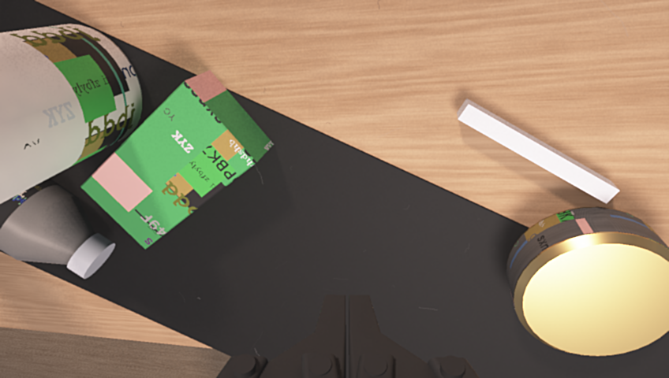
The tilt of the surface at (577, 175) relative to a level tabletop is 0°.
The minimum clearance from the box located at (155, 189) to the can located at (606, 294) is 6.3 inches.
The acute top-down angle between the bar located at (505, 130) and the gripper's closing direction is 28°.
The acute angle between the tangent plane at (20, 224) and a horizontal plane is 38°.
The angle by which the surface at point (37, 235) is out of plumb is 47°.
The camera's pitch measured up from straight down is 29°.
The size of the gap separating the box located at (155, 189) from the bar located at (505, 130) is 4.3 inches.
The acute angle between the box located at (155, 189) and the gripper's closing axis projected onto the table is 39°.
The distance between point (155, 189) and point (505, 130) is 8.0 inches.
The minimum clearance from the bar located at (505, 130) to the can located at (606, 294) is 0.2 inches.
